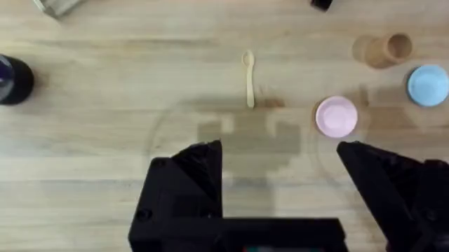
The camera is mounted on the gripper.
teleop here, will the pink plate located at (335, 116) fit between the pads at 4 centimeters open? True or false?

false

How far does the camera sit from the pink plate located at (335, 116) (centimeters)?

The range from the camera to the pink plate located at (335, 116) is 49.4 centimeters.

